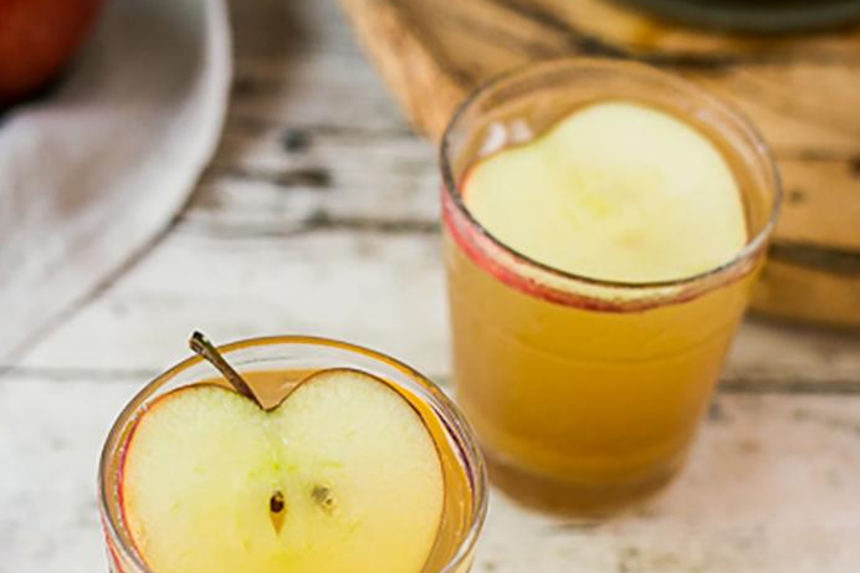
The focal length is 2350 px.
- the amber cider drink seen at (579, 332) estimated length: 11 cm
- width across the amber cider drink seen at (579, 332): 7 cm
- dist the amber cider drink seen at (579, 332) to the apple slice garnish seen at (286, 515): 10 cm
